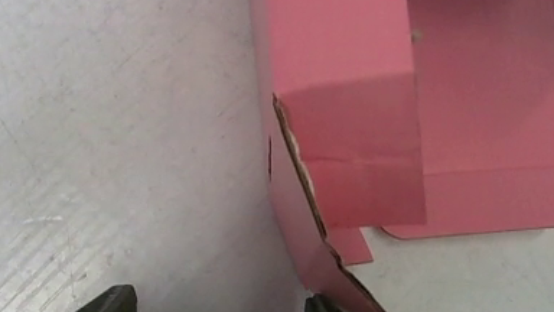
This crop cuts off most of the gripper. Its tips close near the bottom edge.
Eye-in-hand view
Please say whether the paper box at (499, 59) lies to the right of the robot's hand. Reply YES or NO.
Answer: YES.
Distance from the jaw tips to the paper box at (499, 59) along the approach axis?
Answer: Around 9.1 centimetres.
